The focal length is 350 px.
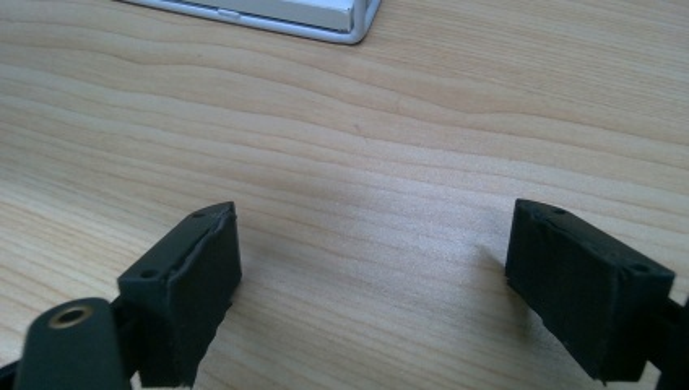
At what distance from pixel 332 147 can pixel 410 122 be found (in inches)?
1.22

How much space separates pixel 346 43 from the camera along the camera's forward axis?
5.90 inches

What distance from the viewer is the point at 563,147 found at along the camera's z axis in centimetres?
12.6

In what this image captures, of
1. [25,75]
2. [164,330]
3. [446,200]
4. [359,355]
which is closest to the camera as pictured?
[164,330]

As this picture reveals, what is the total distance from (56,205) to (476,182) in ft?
0.452

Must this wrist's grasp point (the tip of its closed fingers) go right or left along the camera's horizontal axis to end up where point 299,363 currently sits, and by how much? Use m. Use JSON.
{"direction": "left", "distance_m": 0.020}

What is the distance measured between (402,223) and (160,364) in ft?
0.242

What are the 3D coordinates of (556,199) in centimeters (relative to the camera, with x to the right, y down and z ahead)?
(7.1, 0.1, 11.6)

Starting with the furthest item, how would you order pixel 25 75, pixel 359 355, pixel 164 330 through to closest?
1. pixel 25 75
2. pixel 359 355
3. pixel 164 330

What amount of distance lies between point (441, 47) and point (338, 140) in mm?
67

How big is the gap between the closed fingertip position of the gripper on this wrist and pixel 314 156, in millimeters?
31

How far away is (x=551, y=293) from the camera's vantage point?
7.5cm

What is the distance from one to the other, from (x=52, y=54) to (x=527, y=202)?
188 mm

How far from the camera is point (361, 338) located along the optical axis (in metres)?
0.094

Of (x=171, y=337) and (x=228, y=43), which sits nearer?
(x=171, y=337)

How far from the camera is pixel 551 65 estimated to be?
147 mm

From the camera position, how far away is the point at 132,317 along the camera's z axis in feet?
0.198

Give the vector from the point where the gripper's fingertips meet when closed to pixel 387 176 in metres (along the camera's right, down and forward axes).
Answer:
(0.006, -0.015, 0.007)

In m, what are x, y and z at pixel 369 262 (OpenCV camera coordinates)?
(0.008, 0.020, 0.105)

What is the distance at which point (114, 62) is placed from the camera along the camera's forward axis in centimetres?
14.5

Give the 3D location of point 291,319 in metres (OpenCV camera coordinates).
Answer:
(-0.014, 0.034, 0.097)

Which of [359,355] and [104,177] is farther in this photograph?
[104,177]

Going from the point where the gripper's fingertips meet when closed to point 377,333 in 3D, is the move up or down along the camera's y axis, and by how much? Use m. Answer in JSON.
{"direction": "down", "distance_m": 0.029}

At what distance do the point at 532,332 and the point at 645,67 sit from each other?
0.129 meters

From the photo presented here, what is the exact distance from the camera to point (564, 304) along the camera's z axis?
0.072 metres

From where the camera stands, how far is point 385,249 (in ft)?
0.350

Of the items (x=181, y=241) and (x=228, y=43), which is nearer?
(x=181, y=241)
